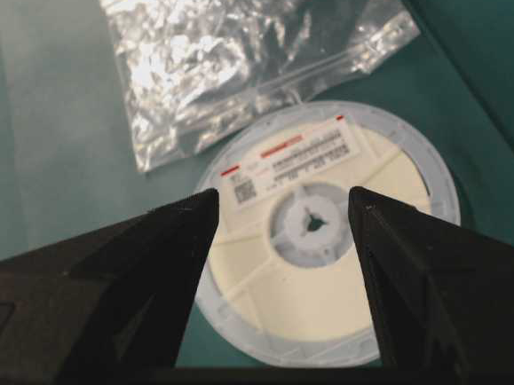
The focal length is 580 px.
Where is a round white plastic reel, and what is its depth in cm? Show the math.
Pixel: (280, 291)
Endpoints: (241, 348), (383, 111)
Size in pixels = √((383 − 241)² + (348 − 111)²) = 276 px
Real size ≈ 17.4 cm
Distance = focal length × real size / size in pixels = 580 × 17.4 / 276 = 36.6 cm
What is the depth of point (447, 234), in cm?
10.4
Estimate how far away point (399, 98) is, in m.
0.382
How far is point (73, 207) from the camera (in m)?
0.428
